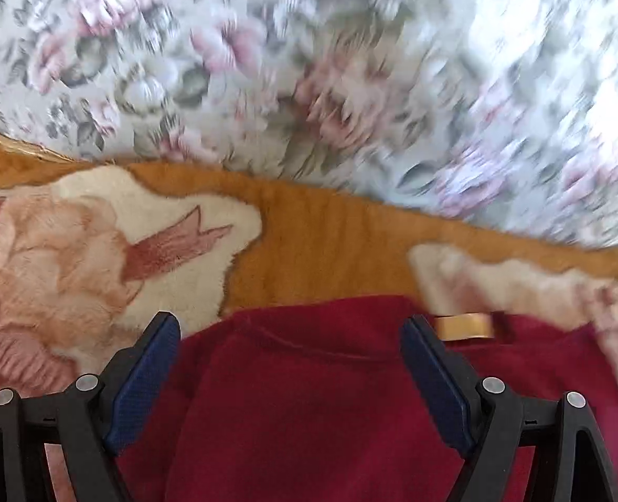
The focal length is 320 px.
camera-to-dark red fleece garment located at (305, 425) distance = 156 millimetres.
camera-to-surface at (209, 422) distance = 148 millimetres.
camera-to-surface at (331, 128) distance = 279 millimetres.
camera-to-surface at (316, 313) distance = 201 millimetres.
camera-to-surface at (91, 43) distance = 217 millimetres.
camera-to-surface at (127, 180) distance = 247 millimetres.
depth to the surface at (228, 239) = 243 millimetres.
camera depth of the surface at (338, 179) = 307 millimetres.
